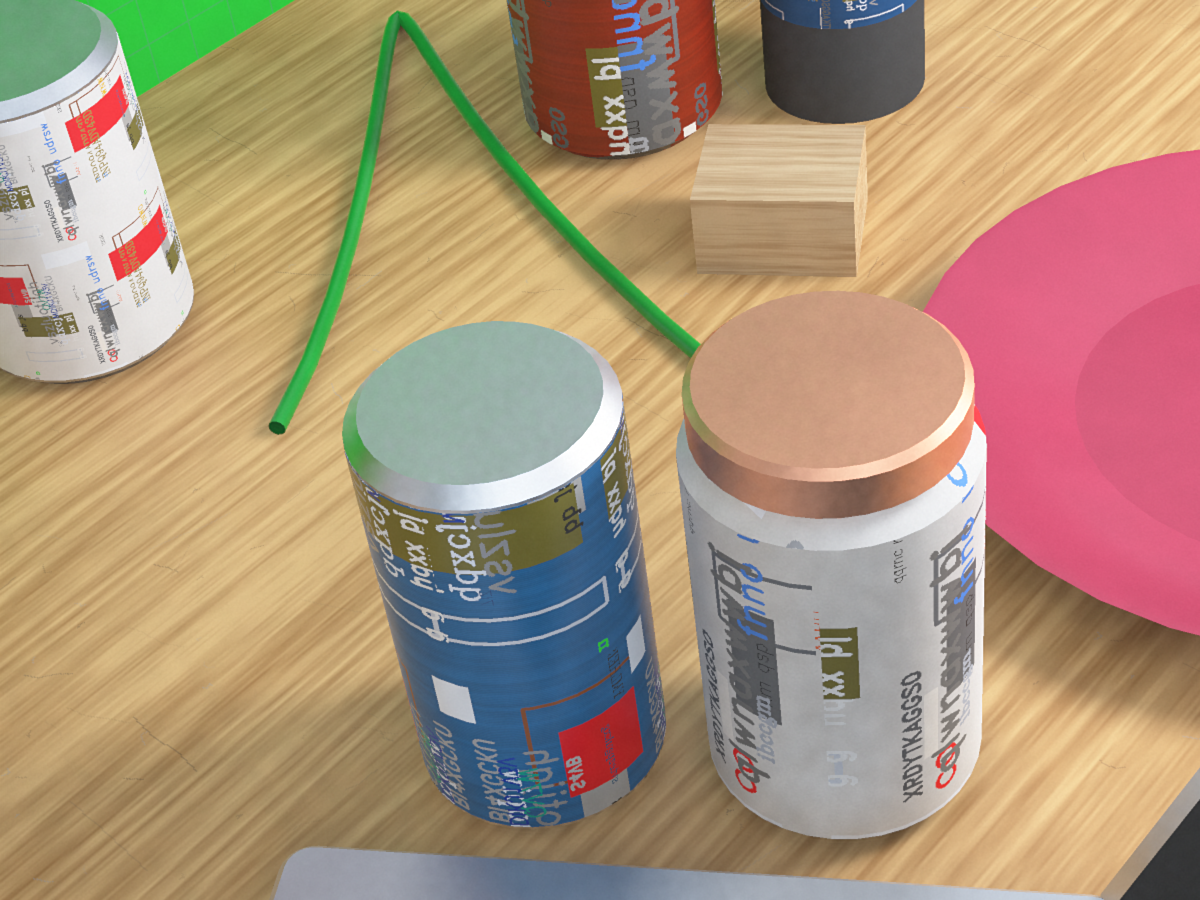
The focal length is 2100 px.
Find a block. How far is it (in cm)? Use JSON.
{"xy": [780, 200], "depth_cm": 68.9}
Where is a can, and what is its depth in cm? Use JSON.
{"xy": [511, 568], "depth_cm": 47.9}
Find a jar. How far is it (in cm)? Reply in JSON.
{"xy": [836, 559], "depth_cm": 46.0}
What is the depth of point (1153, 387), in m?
0.641
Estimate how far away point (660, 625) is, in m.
0.596
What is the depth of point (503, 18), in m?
0.856
